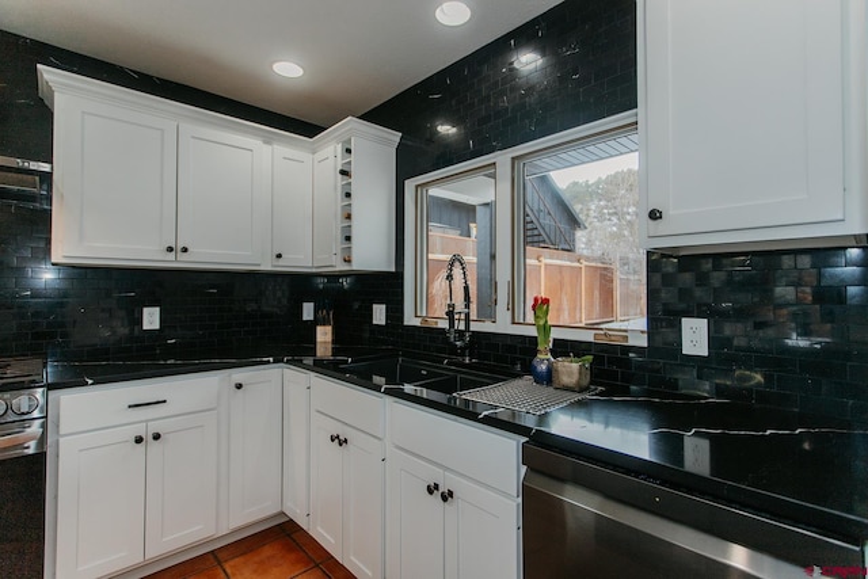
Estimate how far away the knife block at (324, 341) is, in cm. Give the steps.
Opposite edges: (324, 325), (324, 357)
True size ≈ 21.8 cm
Apparent size = 357 - 325 = 32 px
Focal length ≈ 420 px
Depth = focal length × true size / apparent size = 420 × 21.8 / 32 = 286.1 cm
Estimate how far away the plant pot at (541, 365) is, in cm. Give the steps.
Opposite edges: (541, 350), (541, 385)
True size ≈ 13.6 cm
Apparent size = 385 - 350 = 35 px
Depth = focal length × true size / apparent size = 420 × 13.6 / 35 = 163.2 cm
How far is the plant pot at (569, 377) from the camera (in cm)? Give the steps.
Opposite edges: (552, 375), (591, 375)
True size ≈ 14.2 cm
Apparent size = 591 - 552 = 39 px
Depth = focal length × true size / apparent size = 420 × 14.2 / 39 = 152.9 cm
